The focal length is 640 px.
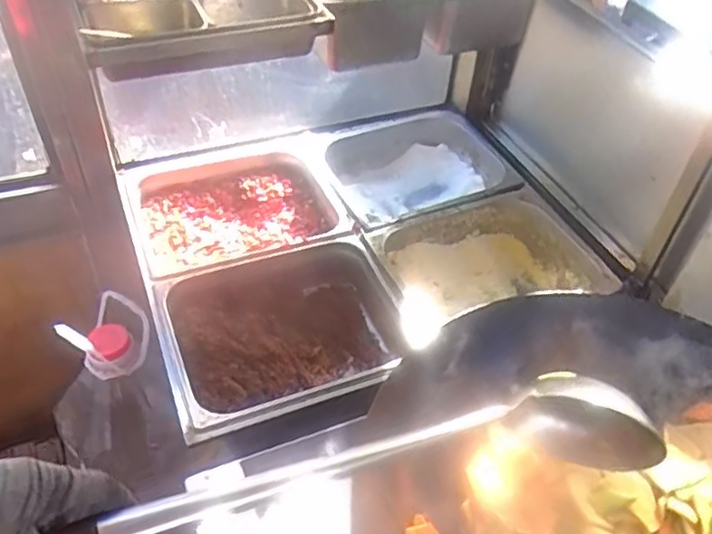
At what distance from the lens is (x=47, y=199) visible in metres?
1.09

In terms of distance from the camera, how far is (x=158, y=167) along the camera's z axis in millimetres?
1135

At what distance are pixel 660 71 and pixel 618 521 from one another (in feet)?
2.94

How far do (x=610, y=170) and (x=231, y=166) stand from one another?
78.4cm

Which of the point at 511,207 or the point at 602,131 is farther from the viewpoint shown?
the point at 602,131

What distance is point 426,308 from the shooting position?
1035 millimetres

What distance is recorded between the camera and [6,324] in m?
1.18

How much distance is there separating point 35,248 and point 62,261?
49 millimetres

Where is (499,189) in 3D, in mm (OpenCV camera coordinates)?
(254, -137, 1133)

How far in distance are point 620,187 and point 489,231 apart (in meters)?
0.42

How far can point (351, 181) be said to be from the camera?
51.28 inches

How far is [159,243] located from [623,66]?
90.0 centimetres

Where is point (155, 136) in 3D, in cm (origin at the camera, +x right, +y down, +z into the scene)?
(-34.9, -22.7, 111.4)

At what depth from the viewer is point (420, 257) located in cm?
107.1

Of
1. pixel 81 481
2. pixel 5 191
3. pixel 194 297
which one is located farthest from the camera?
pixel 5 191

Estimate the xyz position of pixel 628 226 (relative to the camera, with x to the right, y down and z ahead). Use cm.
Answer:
(59.3, -8.8, 139.7)

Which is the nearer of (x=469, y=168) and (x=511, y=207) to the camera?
(x=511, y=207)

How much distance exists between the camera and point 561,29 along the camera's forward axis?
1127mm

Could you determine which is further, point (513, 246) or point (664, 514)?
point (513, 246)

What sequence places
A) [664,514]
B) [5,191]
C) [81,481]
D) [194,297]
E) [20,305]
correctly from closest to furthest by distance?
[81,481], [664,514], [194,297], [5,191], [20,305]

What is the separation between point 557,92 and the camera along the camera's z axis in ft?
4.07

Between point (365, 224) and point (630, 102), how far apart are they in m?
0.61

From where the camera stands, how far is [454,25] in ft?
3.12
